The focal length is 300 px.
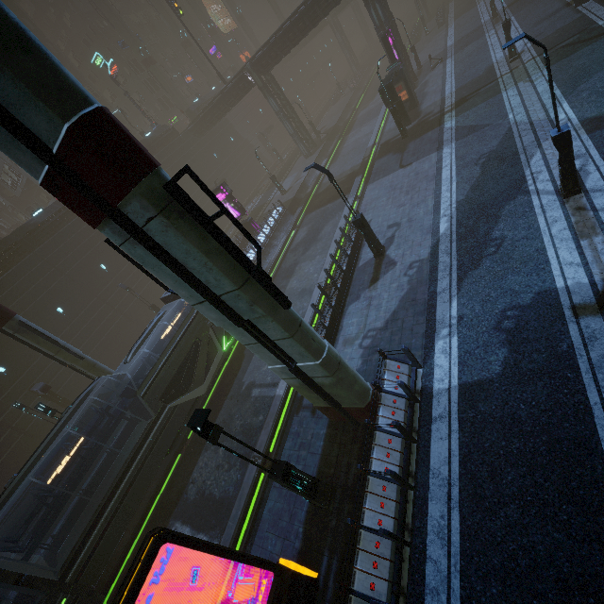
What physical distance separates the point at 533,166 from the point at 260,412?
1675 cm

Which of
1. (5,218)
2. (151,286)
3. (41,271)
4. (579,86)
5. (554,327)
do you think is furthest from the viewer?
(5,218)

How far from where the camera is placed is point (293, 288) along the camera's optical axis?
70.2 feet

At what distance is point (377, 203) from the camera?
64.8ft

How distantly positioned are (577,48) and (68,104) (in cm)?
2584

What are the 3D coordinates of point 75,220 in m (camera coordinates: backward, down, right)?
(-29.27, -7.91, -21.90)

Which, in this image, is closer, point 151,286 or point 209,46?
point 151,286

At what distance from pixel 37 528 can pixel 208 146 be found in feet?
147

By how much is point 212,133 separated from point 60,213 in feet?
82.7

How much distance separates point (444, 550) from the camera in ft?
22.3

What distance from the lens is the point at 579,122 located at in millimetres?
13180

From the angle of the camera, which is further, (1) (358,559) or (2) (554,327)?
(2) (554,327)

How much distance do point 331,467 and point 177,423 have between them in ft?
30.5

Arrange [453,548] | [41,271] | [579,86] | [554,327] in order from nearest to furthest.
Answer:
[453,548] → [554,327] → [579,86] → [41,271]

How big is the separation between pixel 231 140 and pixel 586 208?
160ft

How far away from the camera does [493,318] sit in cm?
969

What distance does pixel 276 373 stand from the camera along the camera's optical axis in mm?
9062

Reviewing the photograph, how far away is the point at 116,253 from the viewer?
31.7 m

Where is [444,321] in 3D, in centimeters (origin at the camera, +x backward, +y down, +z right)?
(-1071, 69, 507)

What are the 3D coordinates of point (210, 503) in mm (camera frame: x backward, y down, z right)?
(-13195, 8804, -3979)

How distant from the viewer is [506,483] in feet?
22.6

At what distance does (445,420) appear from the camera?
855 cm

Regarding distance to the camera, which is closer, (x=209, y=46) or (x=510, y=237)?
(x=510, y=237)
